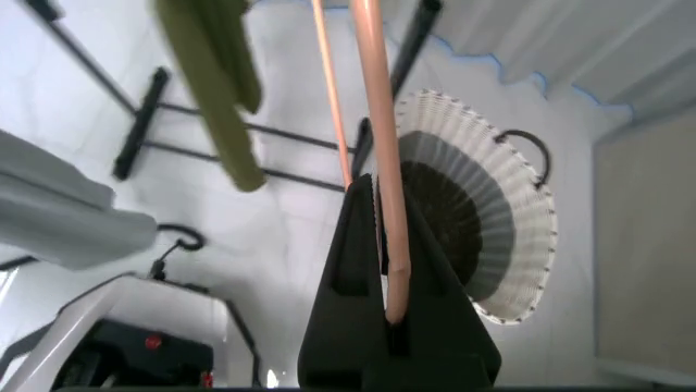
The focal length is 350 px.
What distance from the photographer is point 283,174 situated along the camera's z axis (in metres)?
1.175

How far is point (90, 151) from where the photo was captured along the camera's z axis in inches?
44.20

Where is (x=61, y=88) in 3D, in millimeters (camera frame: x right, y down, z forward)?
(-954, -357, 1165)

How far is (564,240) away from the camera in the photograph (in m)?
1.279

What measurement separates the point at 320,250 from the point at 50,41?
1173mm

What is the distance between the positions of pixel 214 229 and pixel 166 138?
0.346 m

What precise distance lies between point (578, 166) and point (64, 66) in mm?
1913

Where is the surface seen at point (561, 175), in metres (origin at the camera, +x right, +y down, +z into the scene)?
(0.833, -0.076, 1.353)

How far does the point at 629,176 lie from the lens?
125.0 cm

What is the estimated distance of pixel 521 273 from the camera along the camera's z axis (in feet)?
2.647

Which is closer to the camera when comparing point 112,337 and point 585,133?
point 112,337

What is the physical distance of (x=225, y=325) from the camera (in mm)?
808

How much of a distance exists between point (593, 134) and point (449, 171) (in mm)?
831

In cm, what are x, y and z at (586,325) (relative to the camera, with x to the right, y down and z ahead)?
(83.0, 44.6, 120.1)

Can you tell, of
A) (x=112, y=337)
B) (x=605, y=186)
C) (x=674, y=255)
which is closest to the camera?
(x=112, y=337)

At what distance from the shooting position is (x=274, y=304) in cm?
108.3

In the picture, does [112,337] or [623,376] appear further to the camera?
[623,376]

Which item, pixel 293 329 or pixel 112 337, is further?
pixel 293 329

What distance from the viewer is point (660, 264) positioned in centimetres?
106.1

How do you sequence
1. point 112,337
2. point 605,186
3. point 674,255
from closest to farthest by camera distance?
1. point 112,337
2. point 674,255
3. point 605,186

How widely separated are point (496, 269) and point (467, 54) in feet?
2.928

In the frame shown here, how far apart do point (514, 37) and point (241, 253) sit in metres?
1.219

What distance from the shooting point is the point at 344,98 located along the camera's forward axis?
126.5cm
